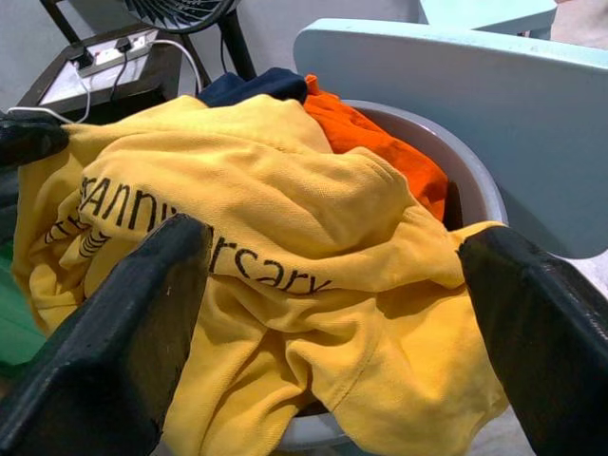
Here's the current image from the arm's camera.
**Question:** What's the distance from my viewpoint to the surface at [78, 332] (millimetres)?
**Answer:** 60

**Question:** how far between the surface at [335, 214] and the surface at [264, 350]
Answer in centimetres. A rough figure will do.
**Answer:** 9

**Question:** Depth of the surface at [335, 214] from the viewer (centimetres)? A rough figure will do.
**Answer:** 22

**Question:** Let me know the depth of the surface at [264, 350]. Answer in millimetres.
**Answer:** 230

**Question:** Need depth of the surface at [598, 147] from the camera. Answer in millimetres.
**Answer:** 296

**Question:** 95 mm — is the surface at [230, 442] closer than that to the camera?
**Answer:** nope

